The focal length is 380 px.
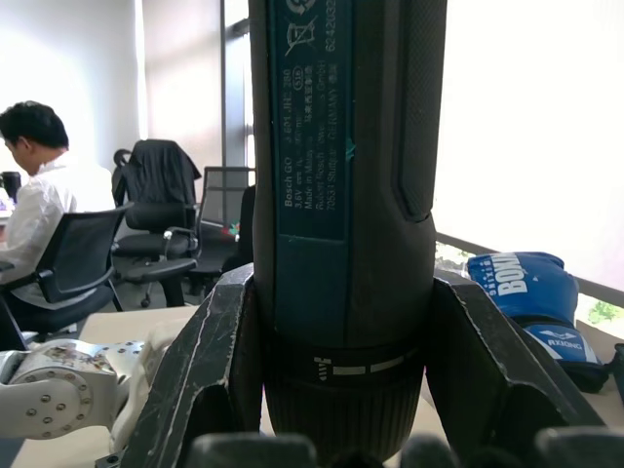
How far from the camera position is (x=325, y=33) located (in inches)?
2.30

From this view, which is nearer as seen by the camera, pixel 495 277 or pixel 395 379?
pixel 395 379

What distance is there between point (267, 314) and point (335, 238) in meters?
0.022

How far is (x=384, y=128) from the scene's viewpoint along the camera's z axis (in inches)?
2.36

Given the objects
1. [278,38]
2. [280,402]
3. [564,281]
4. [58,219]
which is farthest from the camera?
[58,219]

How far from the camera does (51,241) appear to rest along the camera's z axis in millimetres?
1353

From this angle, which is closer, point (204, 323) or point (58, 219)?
point (204, 323)

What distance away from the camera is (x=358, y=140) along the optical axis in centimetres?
6.0

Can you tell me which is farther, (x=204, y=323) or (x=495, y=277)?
(x=495, y=277)

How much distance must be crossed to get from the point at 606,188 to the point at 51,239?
64.07 inches

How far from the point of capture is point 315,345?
0.234ft

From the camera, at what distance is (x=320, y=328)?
7.0 centimetres

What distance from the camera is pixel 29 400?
0.279 metres

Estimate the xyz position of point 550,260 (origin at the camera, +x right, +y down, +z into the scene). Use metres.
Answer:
(0.382, 0.051, 0.622)

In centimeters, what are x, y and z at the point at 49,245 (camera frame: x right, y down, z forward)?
(-94.5, 5.6, 135.4)

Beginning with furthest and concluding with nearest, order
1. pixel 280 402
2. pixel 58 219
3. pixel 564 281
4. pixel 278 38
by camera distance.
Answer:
1. pixel 58 219
2. pixel 564 281
3. pixel 280 402
4. pixel 278 38

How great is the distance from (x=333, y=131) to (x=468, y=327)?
0.040m

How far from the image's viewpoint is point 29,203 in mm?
1406

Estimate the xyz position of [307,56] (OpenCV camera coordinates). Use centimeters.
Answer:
(-0.1, -2.7, 6.0)

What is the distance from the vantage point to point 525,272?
1.961 feet

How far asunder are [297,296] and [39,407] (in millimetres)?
315

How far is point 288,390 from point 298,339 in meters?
0.014

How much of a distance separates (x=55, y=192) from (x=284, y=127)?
5.475 feet
